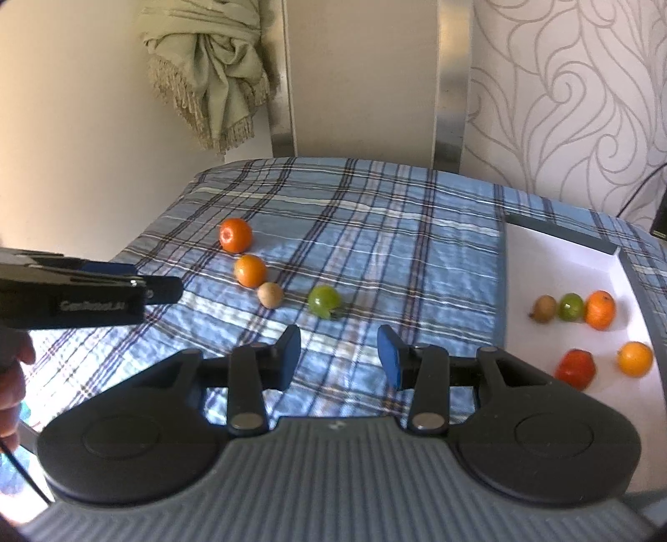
Quick sanity check: the point at column 266, row 231 more than 80 cm out from the camera? Return a boolean.
Answer: false
Which of the two, the point at column 315, row 28 or the point at column 347, row 361, is further from the camera?
Answer: the point at column 315, row 28
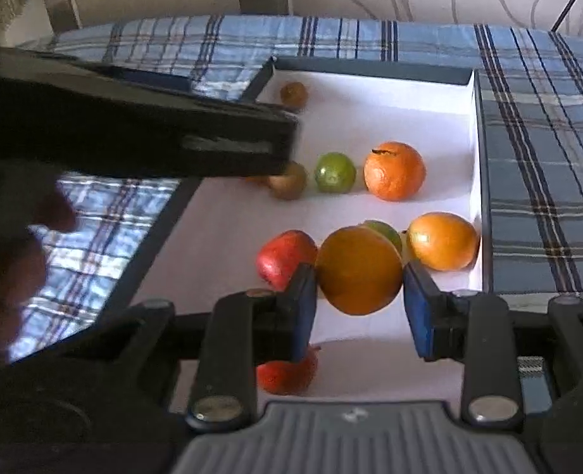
Quick sanity check: the point at column 439, row 388 more than 30 cm out from the camera? Return a boolean.
Answer: false
Which of the two, the point at column 52, row 25 or the point at column 499, row 12, is further from the camera?
Answer: the point at column 52, row 25
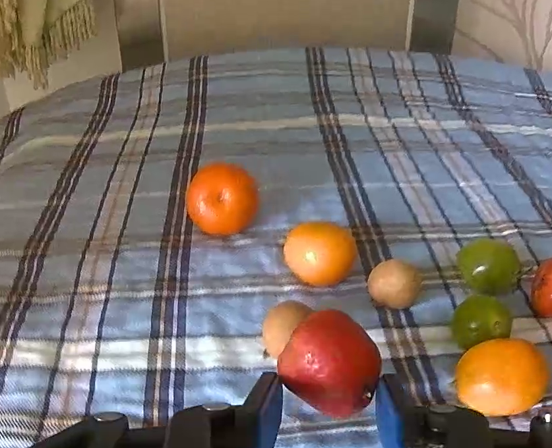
Quick sanity check: the point at column 467, row 348 more than 44 cm out from the camera? Return a boolean.
Answer: false
Which of the two, the point at column 221, row 267 or the point at column 274, row 44, is further from the camera?
Answer: the point at column 274, row 44
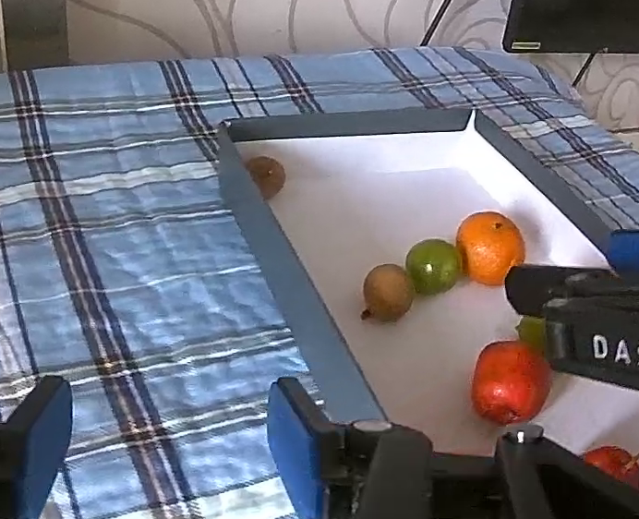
Quick sanity check: the point at column 274, row 73 more than 33 cm out from the camera? Return a boolean.
Answer: true
Which of the two, the point at column 320, row 4 or the point at column 101, row 430, is further from the camera?
Answer: the point at column 320, row 4
